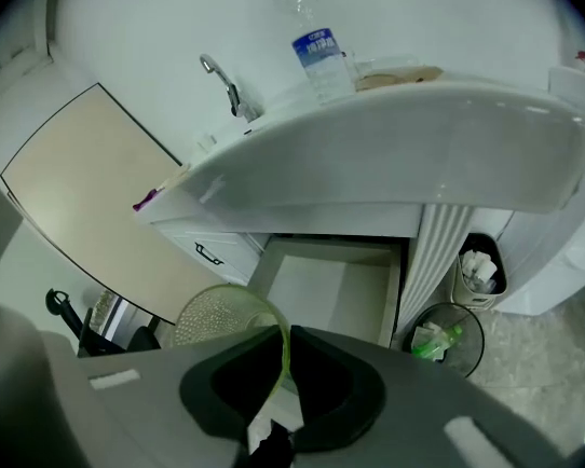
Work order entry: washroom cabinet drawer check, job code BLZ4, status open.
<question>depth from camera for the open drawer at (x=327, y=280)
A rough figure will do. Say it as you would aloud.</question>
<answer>Two hundred ninety-one millimetres</answer>
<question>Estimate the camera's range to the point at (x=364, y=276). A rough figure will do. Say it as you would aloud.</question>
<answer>Two hundred sixty-one millimetres</answer>
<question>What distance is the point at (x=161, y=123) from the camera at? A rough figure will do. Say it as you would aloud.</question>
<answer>Six hundred ninety-six millimetres</answer>
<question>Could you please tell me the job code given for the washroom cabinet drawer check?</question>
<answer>The job code is BLZ4.</answer>
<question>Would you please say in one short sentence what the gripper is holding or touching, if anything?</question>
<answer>The gripper is holding the rim of a pale green perforated plastic basket.</answer>
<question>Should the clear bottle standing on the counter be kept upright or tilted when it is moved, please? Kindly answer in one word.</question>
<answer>Upright</answer>
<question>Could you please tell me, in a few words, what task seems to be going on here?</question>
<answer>Moving a basket at a drawer</answer>
